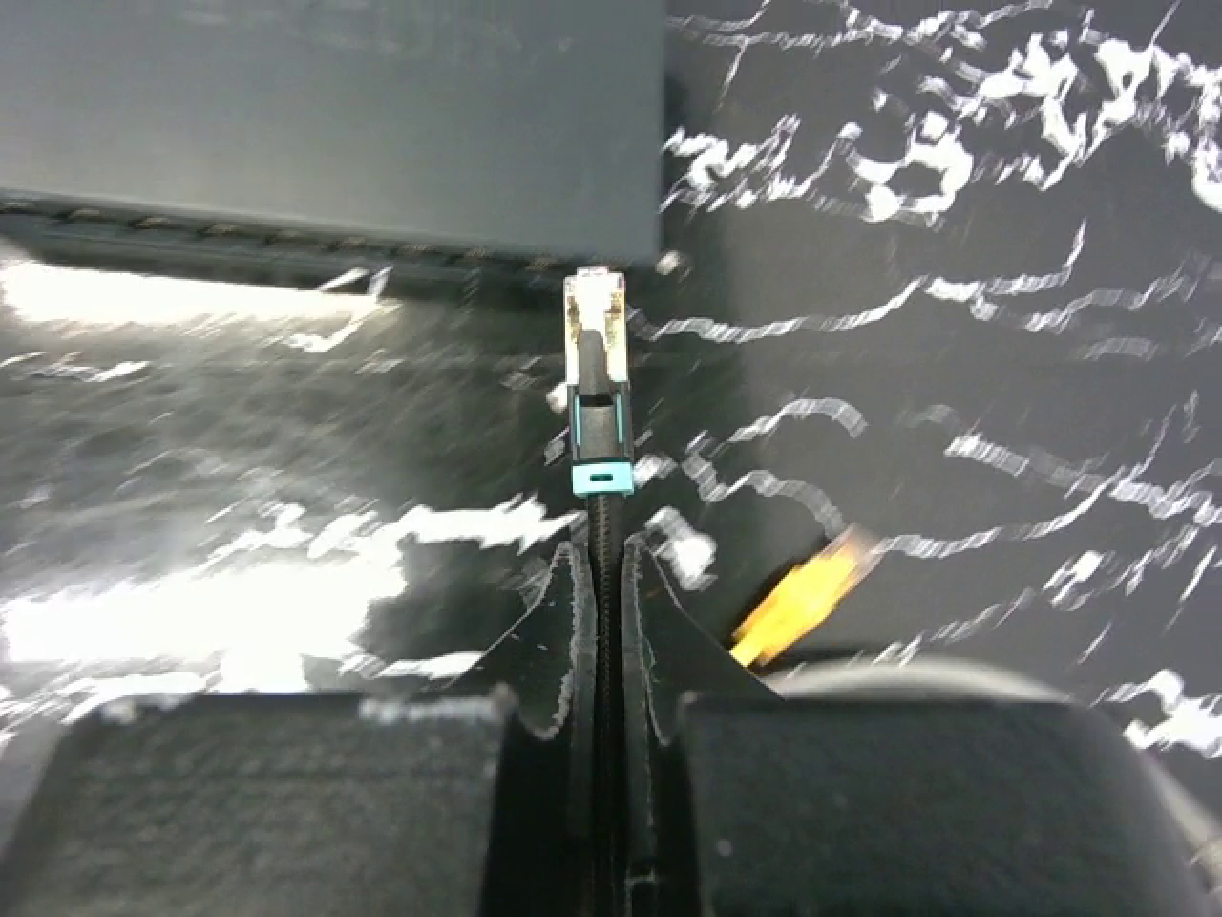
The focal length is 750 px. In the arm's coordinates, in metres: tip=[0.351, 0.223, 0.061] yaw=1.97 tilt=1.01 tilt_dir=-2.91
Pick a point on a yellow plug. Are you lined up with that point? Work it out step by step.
Yellow plug: pixel (816, 583)
Going straight down, the gripper lands at: (609, 564)
Gap right in the image ~ 0.068 m
Gap up in the image ~ -0.007 m
Image right, in the arm's axes = (cos(yaw), sin(yaw)) = (cos(1.97), sin(1.97)) = (-0.389, 0.921)
Image up, in the arm's axes = (-sin(yaw), cos(yaw)) = (-0.921, -0.389)
Move = gap right * image right + gap up * image up = 0.068 * (-0.389, 0.921) + (-0.007) * (-0.921, -0.389) = (-0.020, 0.065) m
Target = tip + move = (0.351, 0.223) + (-0.020, 0.065) = (0.331, 0.288) m
Distance to move = sqrt((-0.020)**2 + 0.065**2) = 0.068 m
Lined up (within 0.02 m)? 0.068 >= 0.02, so no
